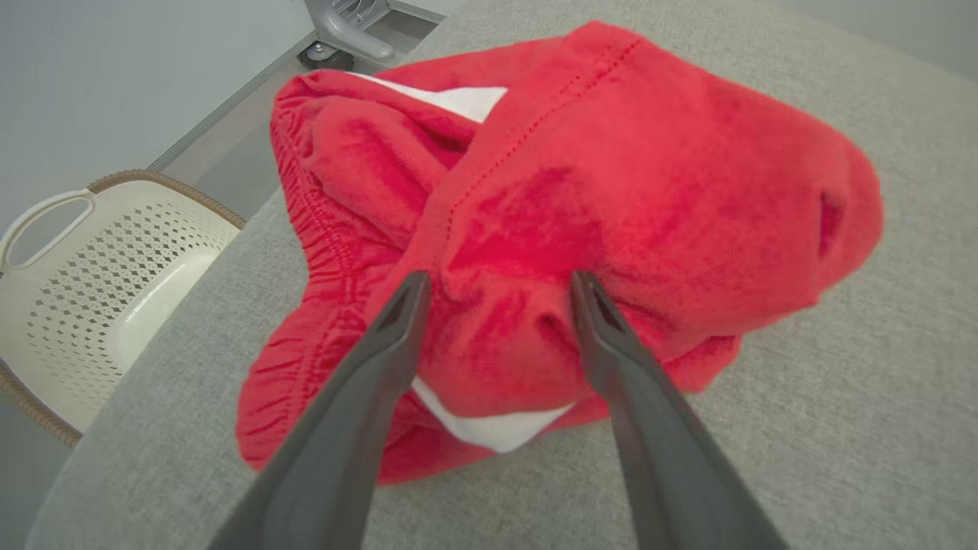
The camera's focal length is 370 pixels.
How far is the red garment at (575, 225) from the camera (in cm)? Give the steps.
Actual size ~ 16.8 cm
Edges: (310, 272), (873, 173)
Size in pixels = sqrt((873 - 310)**2 + (272 - 173)**2) = 572 px
Distance = focal length * actual size / size in pixels = 370 * 16.8 / 572 = 10.9 cm
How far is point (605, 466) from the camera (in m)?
0.111
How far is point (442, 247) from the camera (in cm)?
10.2
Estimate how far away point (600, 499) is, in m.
0.108
